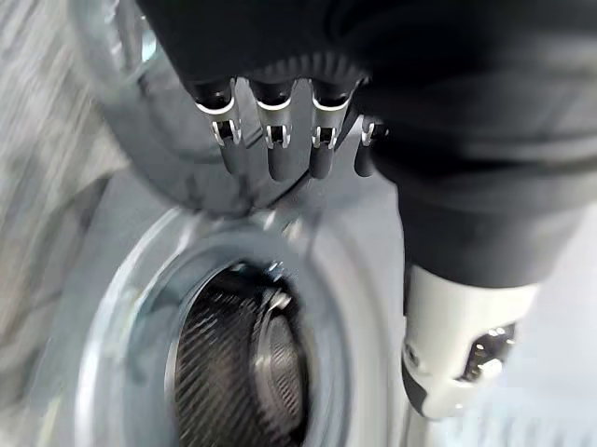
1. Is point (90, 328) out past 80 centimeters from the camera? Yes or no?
no
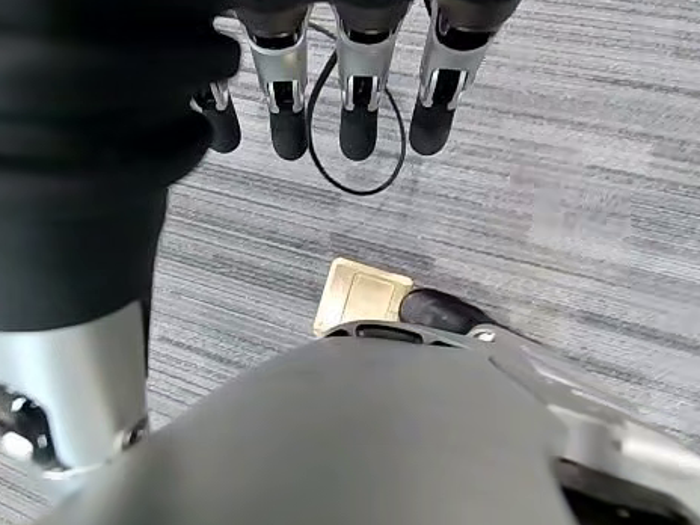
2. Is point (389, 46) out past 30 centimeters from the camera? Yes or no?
no
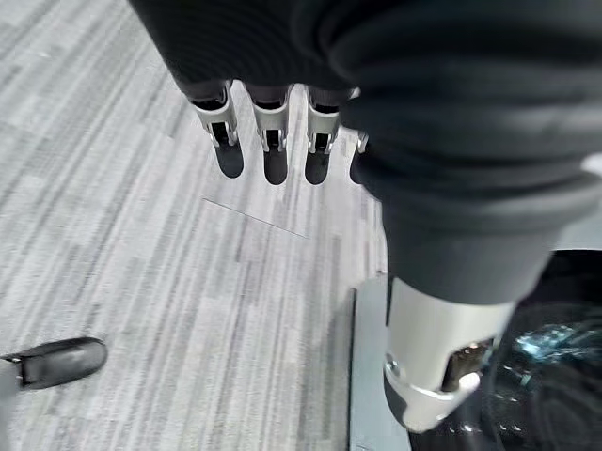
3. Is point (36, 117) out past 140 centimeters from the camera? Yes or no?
no
